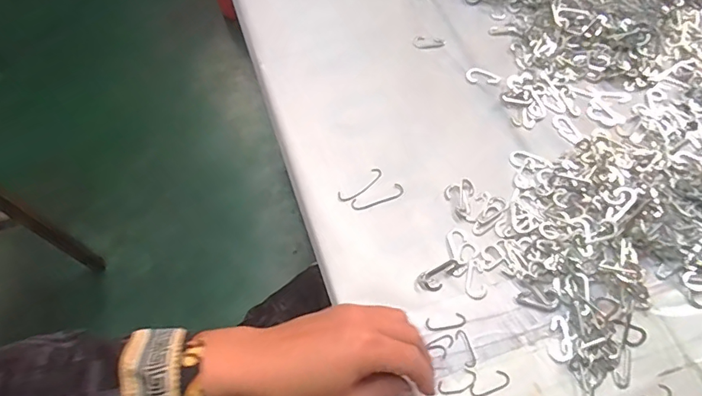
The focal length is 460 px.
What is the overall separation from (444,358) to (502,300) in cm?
7.4

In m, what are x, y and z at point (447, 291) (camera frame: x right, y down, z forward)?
(0.086, 0.083, 0.414)

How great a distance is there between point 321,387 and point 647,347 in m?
0.284

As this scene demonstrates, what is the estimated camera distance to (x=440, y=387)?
1.232ft

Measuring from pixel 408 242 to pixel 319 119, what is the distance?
0.568ft

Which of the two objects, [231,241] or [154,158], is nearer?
[231,241]

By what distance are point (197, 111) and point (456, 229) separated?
52.43 inches

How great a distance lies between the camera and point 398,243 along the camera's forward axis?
1.440ft

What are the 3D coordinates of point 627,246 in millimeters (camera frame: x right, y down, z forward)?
(244, 43, 410)

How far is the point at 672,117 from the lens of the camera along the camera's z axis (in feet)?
1.632

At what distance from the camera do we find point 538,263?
42.0 cm

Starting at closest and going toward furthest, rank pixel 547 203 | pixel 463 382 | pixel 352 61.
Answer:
pixel 463 382 < pixel 547 203 < pixel 352 61

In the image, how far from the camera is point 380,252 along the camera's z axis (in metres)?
0.433

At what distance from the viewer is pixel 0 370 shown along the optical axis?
28.2 centimetres

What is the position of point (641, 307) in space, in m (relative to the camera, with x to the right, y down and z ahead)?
(0.252, 0.095, 0.402)

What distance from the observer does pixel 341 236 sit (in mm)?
439

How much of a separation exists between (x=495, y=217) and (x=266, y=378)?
263 mm

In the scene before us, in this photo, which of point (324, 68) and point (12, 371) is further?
point (324, 68)

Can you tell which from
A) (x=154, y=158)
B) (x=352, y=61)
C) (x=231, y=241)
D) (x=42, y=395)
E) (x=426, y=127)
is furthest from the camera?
(x=154, y=158)

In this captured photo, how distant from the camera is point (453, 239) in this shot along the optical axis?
438mm

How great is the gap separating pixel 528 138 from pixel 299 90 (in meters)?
0.257

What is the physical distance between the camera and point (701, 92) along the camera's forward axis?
1.659 ft

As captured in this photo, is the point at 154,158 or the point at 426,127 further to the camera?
the point at 154,158
